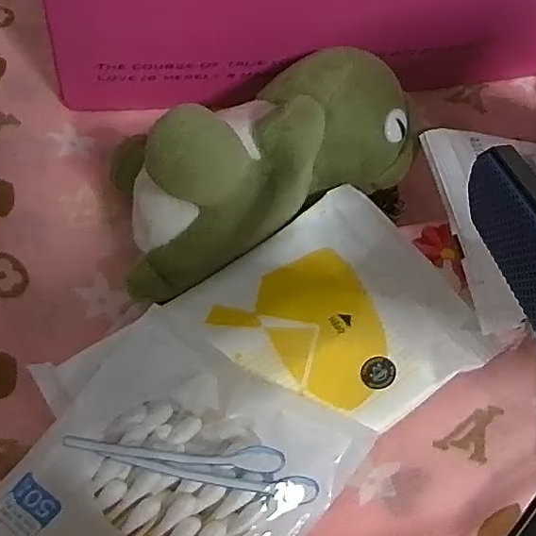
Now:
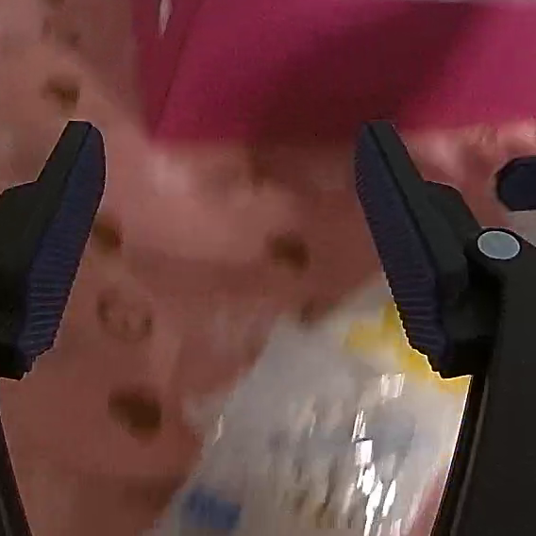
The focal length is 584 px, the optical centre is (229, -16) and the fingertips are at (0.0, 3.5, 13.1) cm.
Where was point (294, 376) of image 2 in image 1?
[147, 362]
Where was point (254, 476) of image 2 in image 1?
[80, 475]
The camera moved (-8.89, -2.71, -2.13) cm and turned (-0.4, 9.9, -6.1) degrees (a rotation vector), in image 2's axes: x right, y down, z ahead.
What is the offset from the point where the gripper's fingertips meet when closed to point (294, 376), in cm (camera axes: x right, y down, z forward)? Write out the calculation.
In image 1: (147, 362)
Lens distortion: too large to triangulate
Estimated depth ≈ 16.5 cm
Right of the camera ≈ 2.2 cm
Down from the camera ≈ 13.3 cm
Offset = (right, down, depth) − fingertips = (2.2, 13.3, 16.5) − (0.0, 3.5, 13.1) = (2.2, 9.8, 3.4) cm
If I closed now, would that point be between the fingertips? no
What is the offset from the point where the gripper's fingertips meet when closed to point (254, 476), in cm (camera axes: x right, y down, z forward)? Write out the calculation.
In image 1: (80, 475)
Lens distortion: too large to triangulate
Estimated depth ≈ 13.2 cm
Right of the camera ≈ 0.8 cm
Down from the camera ≈ 15.1 cm
Offset = (right, down, depth) − fingertips = (0.8, 15.1, 13.2) − (0.0, 3.5, 13.1) = (0.8, 11.6, 0.1) cm
If I closed now, would that point be between the fingertips? no
